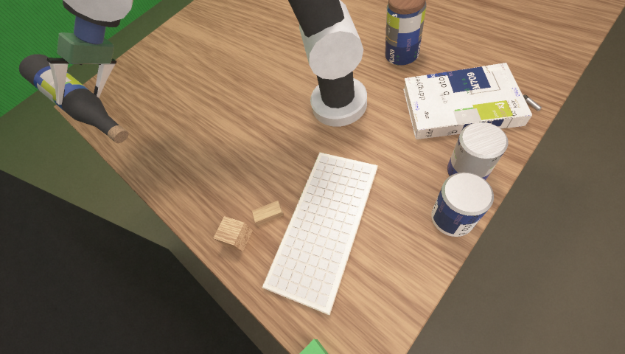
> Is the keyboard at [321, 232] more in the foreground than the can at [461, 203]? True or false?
false
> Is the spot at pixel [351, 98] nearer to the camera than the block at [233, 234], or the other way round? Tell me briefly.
It's the block at [233, 234].
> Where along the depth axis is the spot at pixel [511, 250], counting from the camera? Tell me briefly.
That's 1380mm.
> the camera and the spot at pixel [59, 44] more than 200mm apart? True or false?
true
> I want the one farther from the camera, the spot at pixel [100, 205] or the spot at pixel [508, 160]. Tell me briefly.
I'd go with the spot at pixel [100, 205].
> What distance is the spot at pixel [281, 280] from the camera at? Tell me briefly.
Approximately 544mm.
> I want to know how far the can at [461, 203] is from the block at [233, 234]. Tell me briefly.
Around 398mm, point to point.
